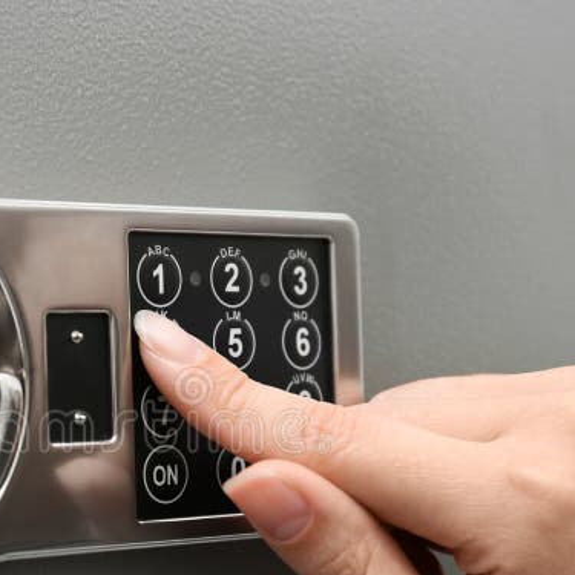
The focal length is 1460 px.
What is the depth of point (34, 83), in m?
0.35
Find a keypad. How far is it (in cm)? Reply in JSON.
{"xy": [241, 328], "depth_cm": 37.8}
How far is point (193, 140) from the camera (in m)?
0.38
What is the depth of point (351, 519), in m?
0.35
